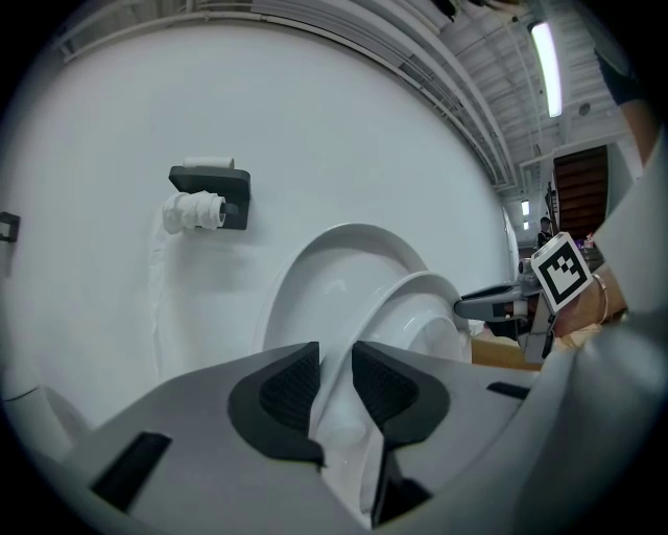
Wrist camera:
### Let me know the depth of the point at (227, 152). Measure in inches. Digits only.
12

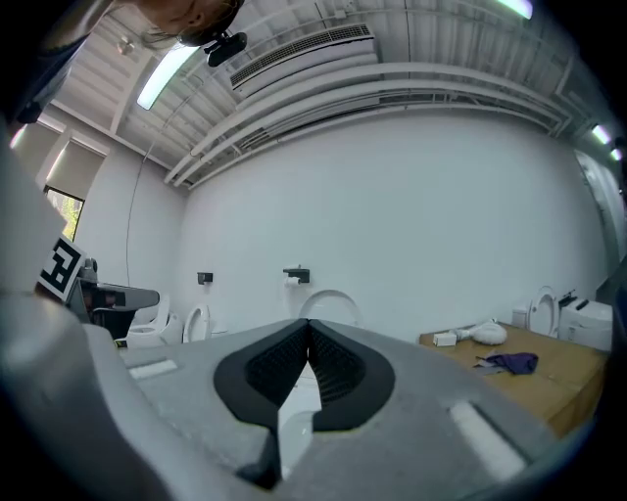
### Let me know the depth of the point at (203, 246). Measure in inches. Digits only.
61

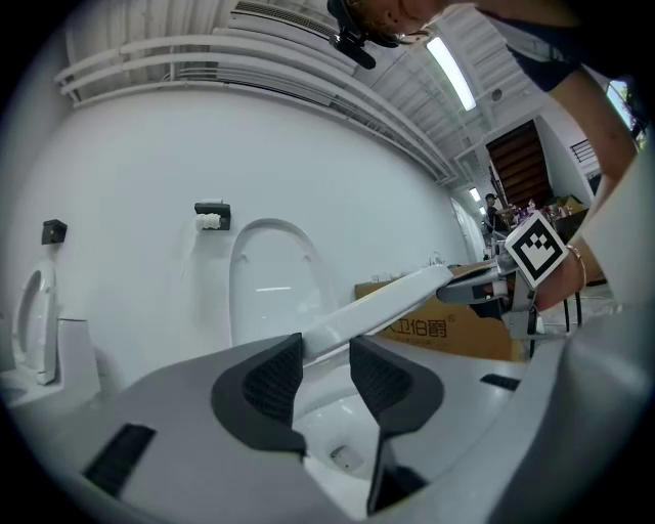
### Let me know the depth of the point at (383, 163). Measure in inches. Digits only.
72

